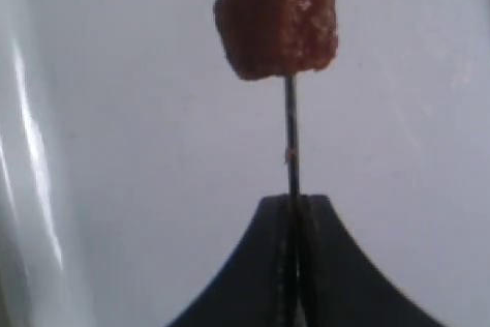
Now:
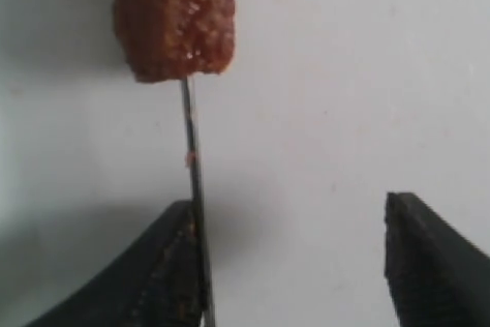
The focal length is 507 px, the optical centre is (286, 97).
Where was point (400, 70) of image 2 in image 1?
[371, 112]
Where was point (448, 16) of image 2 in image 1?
[404, 69]
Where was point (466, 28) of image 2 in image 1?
[420, 78]
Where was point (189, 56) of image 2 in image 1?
moved
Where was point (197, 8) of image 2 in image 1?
moved
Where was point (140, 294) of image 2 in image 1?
on the gripper
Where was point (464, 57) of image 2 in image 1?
[421, 100]
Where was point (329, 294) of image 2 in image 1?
hidden
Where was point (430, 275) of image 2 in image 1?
on the gripper
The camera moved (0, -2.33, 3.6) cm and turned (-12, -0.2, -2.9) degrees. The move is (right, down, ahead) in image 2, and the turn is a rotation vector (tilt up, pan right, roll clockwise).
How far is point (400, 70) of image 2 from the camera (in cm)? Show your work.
In image 1: (371, 112)
Lens distortion: small
Without the rotation = (371, 112) rotated by (12, 0.2, 2.9) degrees = (376, 9)
Parallax in y = 9 − 70 = -61 px
Pixels from centre = 9 − 97 = -88 px
Depth = (focal length × move down − pixels from centre × move ahead) / parallax = (507 × (-2.33) − (-88) × 3.6) / (-61) = (-1181.31 − (-316.8)) / (-61) = -864.51 / (-61) = 14.2 cm
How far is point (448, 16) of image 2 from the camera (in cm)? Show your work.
In image 1: (404, 69)
Lens distortion: small
Without the rotation = (404, 69) rotated by (12, 0.2, 2.9) degrees = (414, -34)
Parallax in y = -34 − 16 = -50 px
Pixels from centre = -34 − 97 = -131 px
Depth = (focal length × move down − pixels from centre × move ahead) / parallax = (507 × (-2.33) − (-131) × 3.6) / (-50) = (-1181.31 − (-471.6)) / (-50) = -709.71 / (-50) = 14.2 cm
